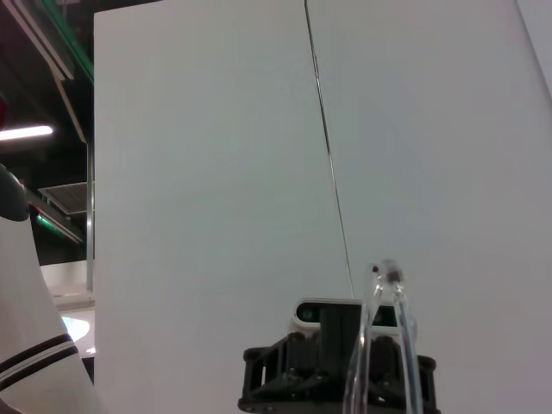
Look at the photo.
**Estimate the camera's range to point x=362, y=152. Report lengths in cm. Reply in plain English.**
86.0 cm, roughly.

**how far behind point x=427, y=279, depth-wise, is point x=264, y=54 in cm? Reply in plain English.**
Estimated 14.6 cm.

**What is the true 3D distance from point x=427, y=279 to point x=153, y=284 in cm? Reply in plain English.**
Looks like 41.8 cm.

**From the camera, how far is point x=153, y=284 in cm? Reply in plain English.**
That's 80.9 cm.

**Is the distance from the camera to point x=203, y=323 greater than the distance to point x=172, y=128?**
Nope.

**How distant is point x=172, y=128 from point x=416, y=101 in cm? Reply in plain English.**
Around 41.7 cm.

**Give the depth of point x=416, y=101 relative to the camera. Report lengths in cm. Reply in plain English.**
It's about 87.9 cm away.

